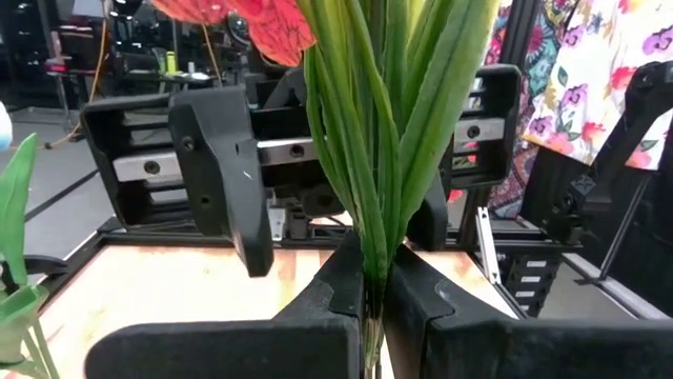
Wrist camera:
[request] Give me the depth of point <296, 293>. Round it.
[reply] 22 inches
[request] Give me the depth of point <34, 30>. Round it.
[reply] 146 inches
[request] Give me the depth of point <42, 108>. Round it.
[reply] 162 inches
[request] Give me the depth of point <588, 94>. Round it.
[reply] 82 inches
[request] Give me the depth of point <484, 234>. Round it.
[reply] 27 inches
